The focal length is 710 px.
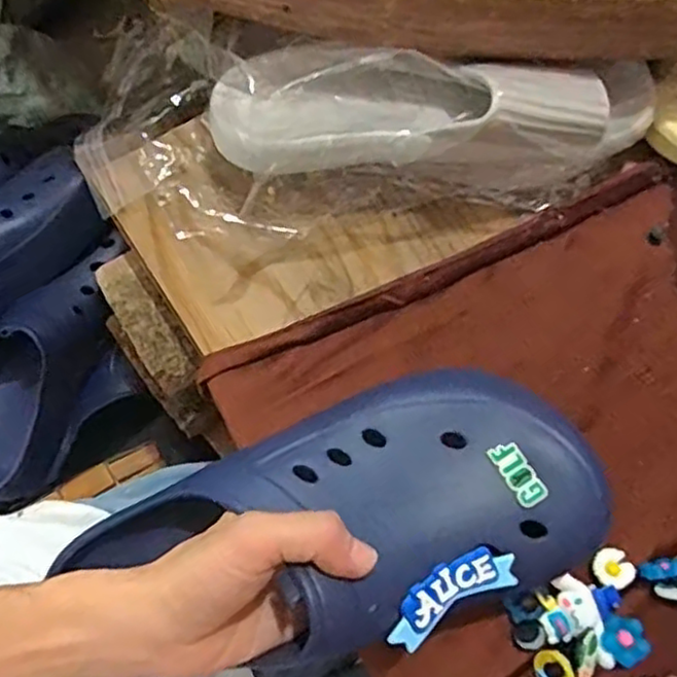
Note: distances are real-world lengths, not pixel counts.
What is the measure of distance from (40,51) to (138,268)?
2.106ft

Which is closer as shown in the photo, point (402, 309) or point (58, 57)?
point (402, 309)

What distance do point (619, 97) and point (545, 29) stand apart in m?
0.07

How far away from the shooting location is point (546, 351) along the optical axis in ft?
1.40

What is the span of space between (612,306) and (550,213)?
6.9 centimetres

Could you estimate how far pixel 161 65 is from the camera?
49.2cm

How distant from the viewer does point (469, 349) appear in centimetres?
42.6

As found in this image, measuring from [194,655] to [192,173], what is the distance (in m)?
0.29

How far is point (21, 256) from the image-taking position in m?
0.60

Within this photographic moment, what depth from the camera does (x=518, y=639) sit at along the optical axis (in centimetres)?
37.2

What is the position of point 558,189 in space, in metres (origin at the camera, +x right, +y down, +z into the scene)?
(0.141, -0.095, 0.454)

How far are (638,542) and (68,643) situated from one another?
29.4cm

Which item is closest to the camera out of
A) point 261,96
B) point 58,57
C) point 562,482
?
point 562,482

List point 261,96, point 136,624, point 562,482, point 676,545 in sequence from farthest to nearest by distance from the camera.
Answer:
point 261,96
point 676,545
point 562,482
point 136,624

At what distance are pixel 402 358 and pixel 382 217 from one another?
0.09 meters

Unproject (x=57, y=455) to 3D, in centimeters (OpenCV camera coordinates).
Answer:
(-26.1, 10.9, 65.9)

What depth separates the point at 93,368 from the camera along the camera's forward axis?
656mm

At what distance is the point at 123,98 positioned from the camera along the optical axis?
501 mm

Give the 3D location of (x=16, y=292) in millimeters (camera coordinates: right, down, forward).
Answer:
(-280, -40, 617)

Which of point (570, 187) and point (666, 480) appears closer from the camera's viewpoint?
point (666, 480)

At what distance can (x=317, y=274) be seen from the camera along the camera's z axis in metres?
0.44

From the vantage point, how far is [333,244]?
0.45m

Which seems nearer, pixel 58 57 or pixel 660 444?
pixel 660 444
